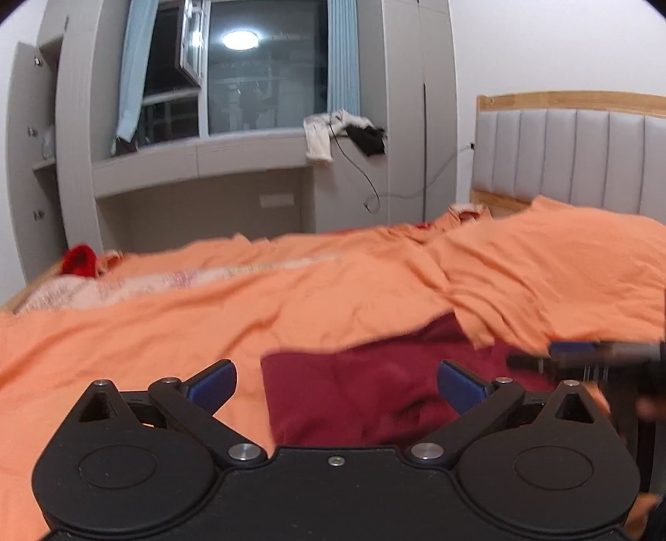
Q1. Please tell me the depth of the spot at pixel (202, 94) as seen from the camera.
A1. 184.7 cm

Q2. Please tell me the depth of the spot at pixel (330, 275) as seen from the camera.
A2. 64.4 cm

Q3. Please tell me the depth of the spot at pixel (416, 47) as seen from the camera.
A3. 155.8 cm

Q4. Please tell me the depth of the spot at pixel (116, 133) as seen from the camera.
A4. 138.5 cm

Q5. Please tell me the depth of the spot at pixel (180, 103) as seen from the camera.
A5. 188.0 cm

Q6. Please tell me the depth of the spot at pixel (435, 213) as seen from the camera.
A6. 202.0 cm

